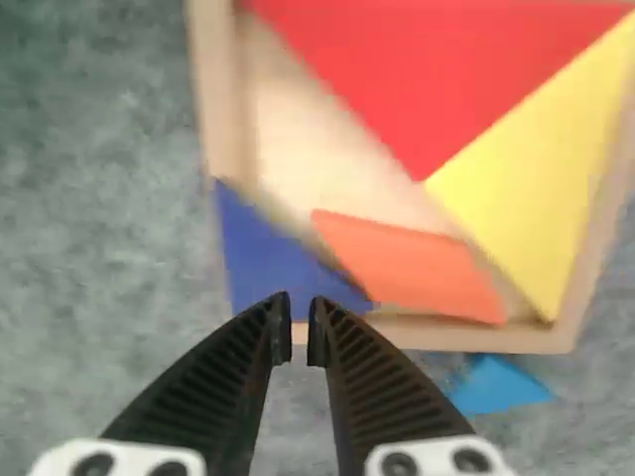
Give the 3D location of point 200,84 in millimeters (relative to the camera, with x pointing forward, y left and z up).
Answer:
(123, 30, 40)

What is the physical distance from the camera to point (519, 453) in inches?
8.04

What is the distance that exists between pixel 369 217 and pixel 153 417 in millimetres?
88

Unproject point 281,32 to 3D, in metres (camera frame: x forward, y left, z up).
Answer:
(0.117, 0.008, 0.052)

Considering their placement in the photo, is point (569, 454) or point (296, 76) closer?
point (296, 76)

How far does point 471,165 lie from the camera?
13.2cm

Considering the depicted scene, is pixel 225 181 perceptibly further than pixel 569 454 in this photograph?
No

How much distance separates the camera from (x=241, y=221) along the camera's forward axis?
139 millimetres

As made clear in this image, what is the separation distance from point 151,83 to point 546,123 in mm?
113

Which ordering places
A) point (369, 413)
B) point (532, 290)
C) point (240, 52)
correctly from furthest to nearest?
point (532, 290)
point (240, 52)
point (369, 413)

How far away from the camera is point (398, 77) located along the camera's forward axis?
0.120 meters

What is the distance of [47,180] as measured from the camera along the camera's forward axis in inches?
5.70

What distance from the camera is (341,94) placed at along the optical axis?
0.123m

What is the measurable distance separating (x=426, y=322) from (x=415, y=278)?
0.020m

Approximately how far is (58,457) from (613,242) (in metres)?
0.170

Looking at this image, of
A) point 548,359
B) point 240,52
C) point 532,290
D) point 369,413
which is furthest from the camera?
point 548,359

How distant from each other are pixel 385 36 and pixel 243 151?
51 millimetres

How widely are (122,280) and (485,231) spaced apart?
0.125 metres

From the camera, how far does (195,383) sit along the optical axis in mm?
92

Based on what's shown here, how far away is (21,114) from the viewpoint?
0.444ft

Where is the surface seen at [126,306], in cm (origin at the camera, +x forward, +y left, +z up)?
(16.7, 6.9, -2.7)

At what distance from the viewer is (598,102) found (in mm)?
125

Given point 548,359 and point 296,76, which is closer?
point 296,76
